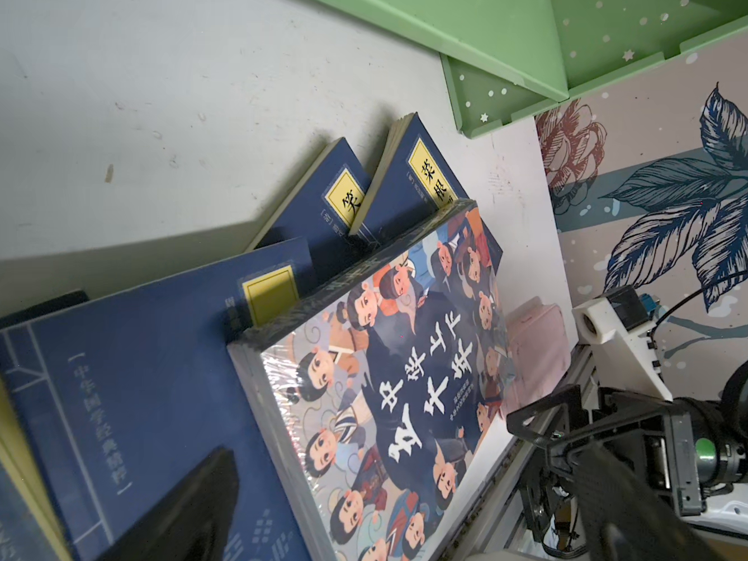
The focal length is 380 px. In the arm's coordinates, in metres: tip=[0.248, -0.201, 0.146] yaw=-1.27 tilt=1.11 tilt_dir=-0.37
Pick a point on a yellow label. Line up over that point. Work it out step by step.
Yellow label: pixel (271, 293)
Going straight down, the gripper lands at: (196, 431)
Offset right in the picture: about 0.027 m
Offset up in the picture: about 0.059 m
Picture right, in the arm's axes = (cos(yaw), sin(yaw)) = (cos(-1.27), sin(-1.27)) = (0.296, -0.955)
Picture up, in the arm's axes = (-sin(yaw), cos(yaw)) = (0.955, 0.296)
Move = offset right * picture right + offset up * picture up = 0.027 * (0.296, -0.955) + 0.059 * (0.955, 0.296) = (0.064, -0.008) m
Target = tip + move = (0.248, -0.201) + (0.064, -0.008) = (0.312, -0.209) m
Distance to move = sqrt(0.064^2 + (-0.008)^2) = 0.064 m
Already lined up (within 0.02 m)? 0.064 >= 0.02, so no
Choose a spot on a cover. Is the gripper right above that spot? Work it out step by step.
Cover: pixel (379, 373)
Going straight down, the gripper lands at: (196, 431)
Offset right in the picture: about 0.092 m
Offset up in the picture: about 0.022 m
Picture right, in the arm's axes = (cos(yaw), sin(yaw)) = (cos(-1.27), sin(-1.27)) = (0.296, -0.955)
Picture up, in the arm's axes = (-sin(yaw), cos(yaw)) = (0.955, 0.296)
Move = offset right * picture right + offset up * picture up = 0.092 * (0.296, -0.955) + 0.022 * (0.955, 0.296) = (0.048, -0.081) m
Target = tip + move = (0.248, -0.201) + (0.048, -0.081) = (0.296, -0.282) m
Distance to move = sqrt(0.048^2 + (-0.081)^2) = 0.094 m
Lined up (within 0.02 m)? 0.094 >= 0.02, so no
